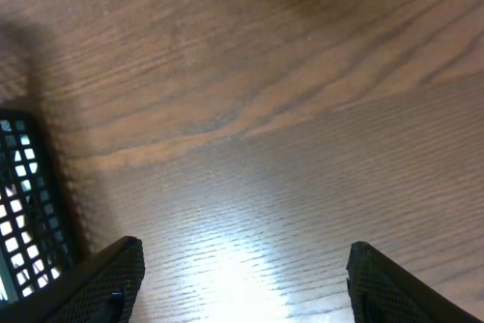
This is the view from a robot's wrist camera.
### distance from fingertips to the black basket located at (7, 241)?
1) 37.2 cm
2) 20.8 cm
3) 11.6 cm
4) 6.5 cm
2)

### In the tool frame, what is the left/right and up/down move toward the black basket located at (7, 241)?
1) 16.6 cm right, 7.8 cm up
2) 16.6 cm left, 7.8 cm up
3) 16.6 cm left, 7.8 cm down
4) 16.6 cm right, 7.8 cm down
3)

